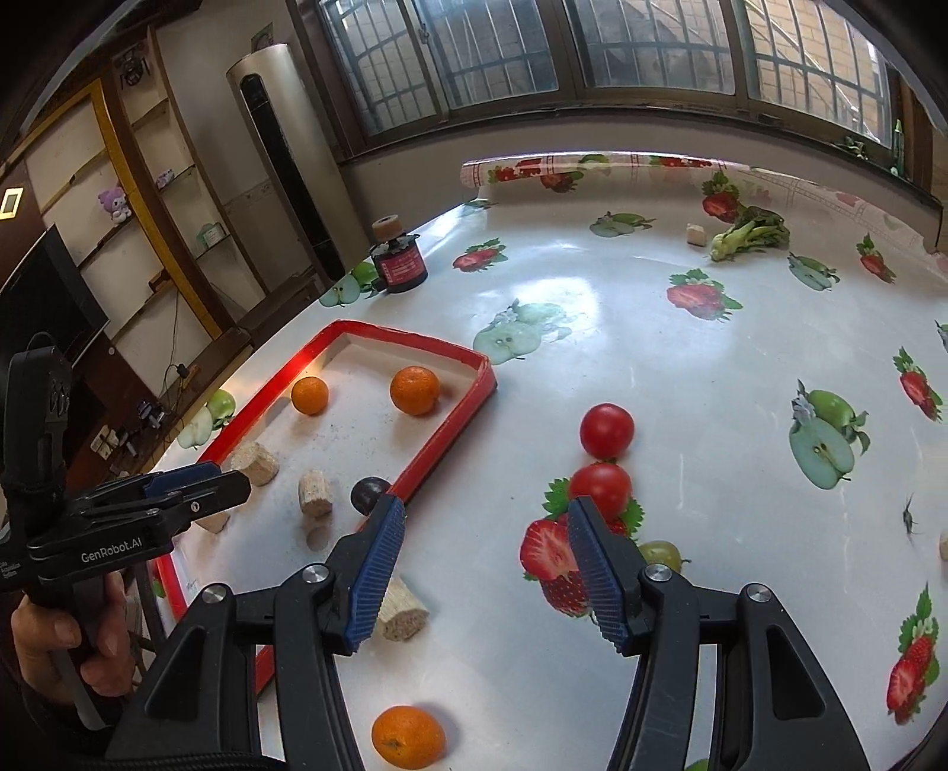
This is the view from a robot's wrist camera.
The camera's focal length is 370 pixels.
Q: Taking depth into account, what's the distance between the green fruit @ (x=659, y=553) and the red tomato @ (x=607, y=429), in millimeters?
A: about 75 millimetres
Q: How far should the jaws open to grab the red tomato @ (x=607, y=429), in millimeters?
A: about 31 millimetres
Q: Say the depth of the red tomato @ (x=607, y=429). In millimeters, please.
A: about 197 millimetres
